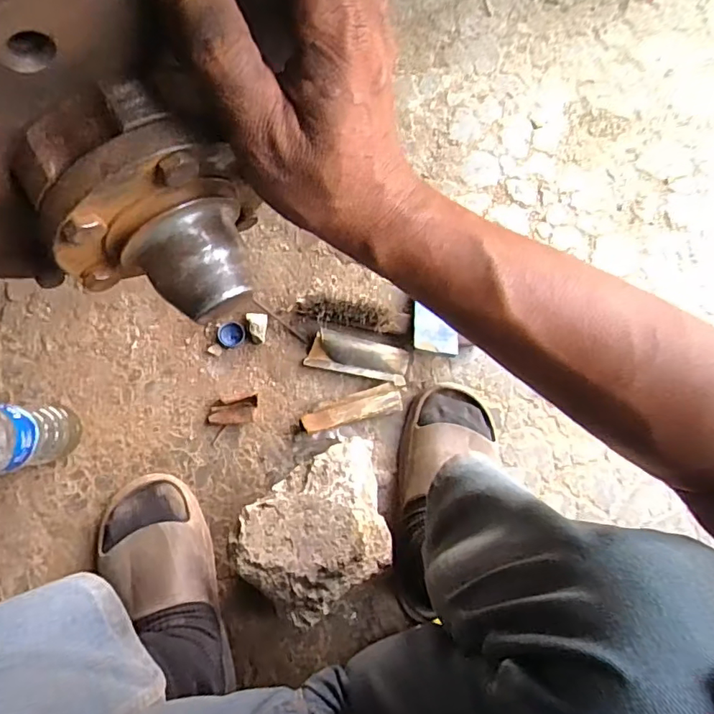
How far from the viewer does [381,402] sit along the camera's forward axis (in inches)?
25.84

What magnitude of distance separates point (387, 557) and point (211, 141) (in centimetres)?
49.1

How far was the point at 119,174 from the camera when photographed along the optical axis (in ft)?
0.67

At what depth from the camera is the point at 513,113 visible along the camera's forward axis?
2.352 feet

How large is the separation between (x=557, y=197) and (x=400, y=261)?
0.57 m

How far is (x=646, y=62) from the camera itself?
2.441 ft

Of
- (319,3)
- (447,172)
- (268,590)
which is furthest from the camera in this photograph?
(447,172)

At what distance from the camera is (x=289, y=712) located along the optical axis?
1.412ft

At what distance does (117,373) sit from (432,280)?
51.2 cm

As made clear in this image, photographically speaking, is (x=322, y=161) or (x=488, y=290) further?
(x=488, y=290)

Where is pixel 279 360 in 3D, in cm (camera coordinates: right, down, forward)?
(-10.0, 0.4, 66.4)

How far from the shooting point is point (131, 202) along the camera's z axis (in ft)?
0.73

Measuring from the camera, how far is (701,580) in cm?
21.0

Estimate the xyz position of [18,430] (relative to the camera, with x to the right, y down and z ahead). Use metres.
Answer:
(-0.303, 0.066, 0.465)

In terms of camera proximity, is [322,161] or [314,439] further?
[314,439]

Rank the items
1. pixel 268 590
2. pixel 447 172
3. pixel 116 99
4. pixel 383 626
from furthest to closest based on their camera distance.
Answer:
pixel 447 172 > pixel 383 626 > pixel 268 590 > pixel 116 99

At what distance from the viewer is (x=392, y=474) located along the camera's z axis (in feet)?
2.13

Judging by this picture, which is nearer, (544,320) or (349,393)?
(544,320)

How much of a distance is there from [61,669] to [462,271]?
40.1 cm

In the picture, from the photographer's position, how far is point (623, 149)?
2.403 ft

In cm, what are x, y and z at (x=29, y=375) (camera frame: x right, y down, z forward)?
(-38.9, 2.2, 61.6)

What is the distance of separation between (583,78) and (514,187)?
188 mm

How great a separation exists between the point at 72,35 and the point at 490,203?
609 millimetres
